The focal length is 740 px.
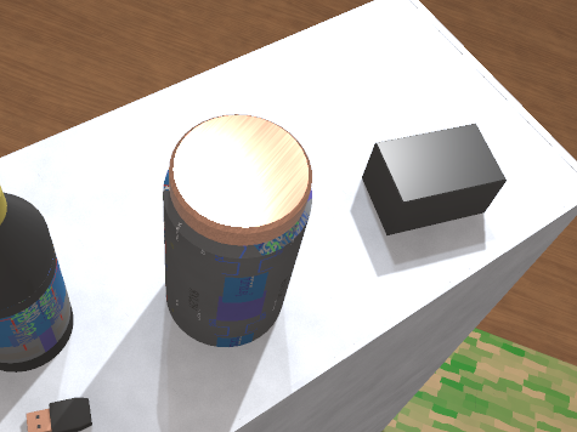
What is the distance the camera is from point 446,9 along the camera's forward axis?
105.96 inches

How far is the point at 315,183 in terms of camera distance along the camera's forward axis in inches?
19.89

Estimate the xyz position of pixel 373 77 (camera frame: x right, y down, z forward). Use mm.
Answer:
(65, -105, 562)

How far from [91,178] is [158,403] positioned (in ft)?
0.510

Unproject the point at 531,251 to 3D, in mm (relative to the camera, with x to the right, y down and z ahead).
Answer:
(188, 28, 571)

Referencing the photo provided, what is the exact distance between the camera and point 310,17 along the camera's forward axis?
2.578m

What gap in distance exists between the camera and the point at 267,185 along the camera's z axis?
13.14 inches

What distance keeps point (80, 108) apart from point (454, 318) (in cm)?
186.4

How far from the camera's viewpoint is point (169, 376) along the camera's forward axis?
42.5 cm

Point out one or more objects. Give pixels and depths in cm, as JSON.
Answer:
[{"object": "jar", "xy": [233, 226], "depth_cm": 32.1}, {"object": "plug", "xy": [61, 418], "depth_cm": 39.9}, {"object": "box", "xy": [431, 178], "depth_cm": 46.7}]

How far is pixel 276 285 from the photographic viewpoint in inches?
15.00

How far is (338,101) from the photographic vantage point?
545 mm

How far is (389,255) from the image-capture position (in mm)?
484
